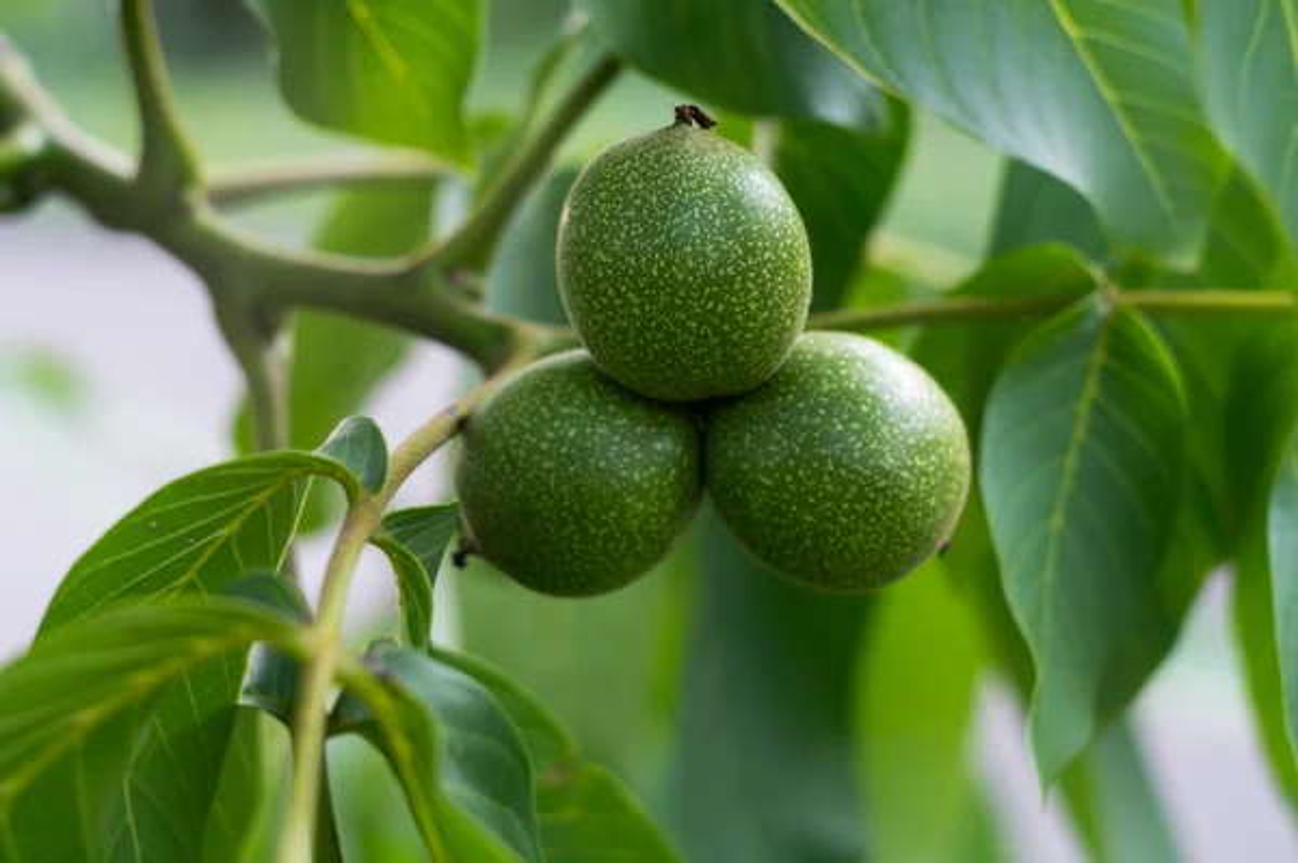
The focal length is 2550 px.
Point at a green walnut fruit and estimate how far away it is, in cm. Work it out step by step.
Position in the image: (684, 264)
Edges: (634, 139), (734, 392)
Size in pixels = sqrt((734 - 634)^2 + (392 - 139)^2) = 272 px
Physical size ≈ 4.7 cm
Distance = focal length * physical size / size in pixels = 2550 * 4.7 / 272 = 44.1 cm
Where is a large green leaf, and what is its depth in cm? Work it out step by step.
Position in the image: (1084, 511)
Edges: (1045, 784), (1093, 299)
Size in pixels = sqrt((1093 - 1045)^2 + (784 - 299)^2) = 487 px
Physical size ≈ 9.2 cm
Distance = focal length * physical size / size in pixels = 2550 * 9.2 / 487 = 48.2 cm
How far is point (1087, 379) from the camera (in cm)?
48.8
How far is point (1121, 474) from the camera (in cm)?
48.9
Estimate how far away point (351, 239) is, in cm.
67.3
